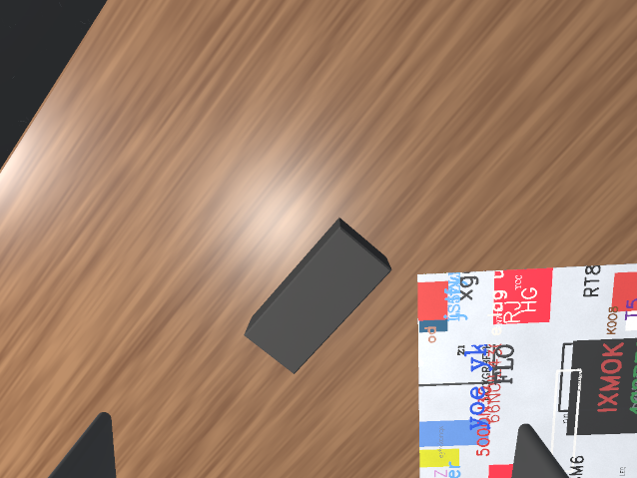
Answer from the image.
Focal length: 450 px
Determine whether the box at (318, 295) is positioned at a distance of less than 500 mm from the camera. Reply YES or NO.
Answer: YES
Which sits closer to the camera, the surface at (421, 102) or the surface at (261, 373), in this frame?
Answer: the surface at (421, 102)
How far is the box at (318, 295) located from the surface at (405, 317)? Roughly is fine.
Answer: approximately 55 mm
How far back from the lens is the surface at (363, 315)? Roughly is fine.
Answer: approximately 234 mm
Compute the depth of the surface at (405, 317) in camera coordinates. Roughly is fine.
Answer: approximately 234 mm
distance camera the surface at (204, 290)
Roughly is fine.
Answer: approximately 233 mm
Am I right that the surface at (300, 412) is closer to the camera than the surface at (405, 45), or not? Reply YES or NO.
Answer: NO
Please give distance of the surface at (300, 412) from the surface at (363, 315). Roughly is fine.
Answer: approximately 67 mm
